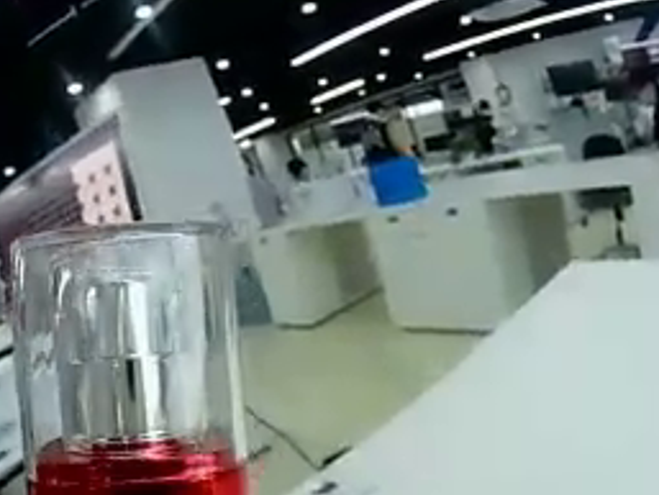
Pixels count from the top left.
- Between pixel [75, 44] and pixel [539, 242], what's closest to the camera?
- Pixel [539, 242]
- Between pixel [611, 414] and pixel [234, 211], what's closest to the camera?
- Pixel [611, 414]
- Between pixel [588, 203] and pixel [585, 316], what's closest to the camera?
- Pixel [585, 316]
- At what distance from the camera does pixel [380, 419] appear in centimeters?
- 217 cm
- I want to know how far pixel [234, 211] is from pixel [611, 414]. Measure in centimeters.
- 423 cm
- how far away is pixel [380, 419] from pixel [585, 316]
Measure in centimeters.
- 152 cm
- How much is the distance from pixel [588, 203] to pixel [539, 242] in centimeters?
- 74 cm
